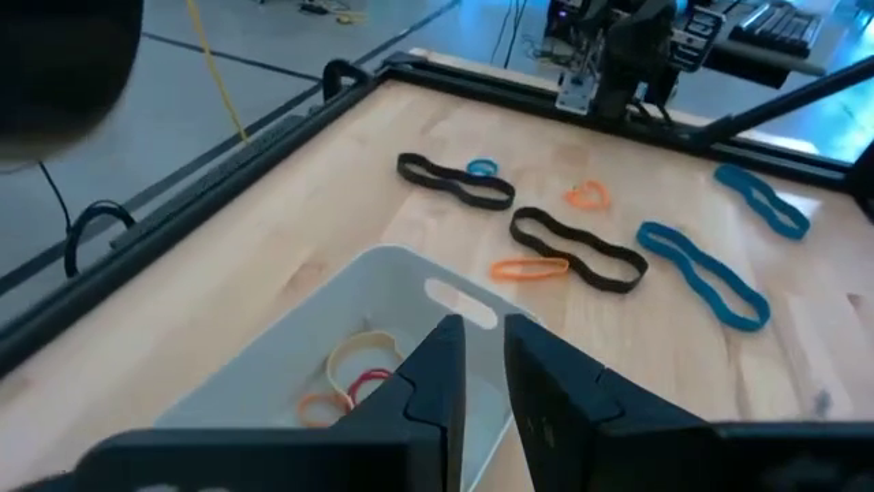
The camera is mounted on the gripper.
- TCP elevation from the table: 197 mm.
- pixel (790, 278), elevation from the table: 0 mm.
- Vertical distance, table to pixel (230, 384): 65 mm.
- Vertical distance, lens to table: 282 mm.
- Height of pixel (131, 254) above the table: 16 mm.
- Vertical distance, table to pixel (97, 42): 228 mm.
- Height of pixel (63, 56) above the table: 225 mm.
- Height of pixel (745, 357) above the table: 0 mm.
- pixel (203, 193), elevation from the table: 16 mm.
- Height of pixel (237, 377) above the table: 64 mm.
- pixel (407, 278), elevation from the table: 58 mm.
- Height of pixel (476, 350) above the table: 27 mm.
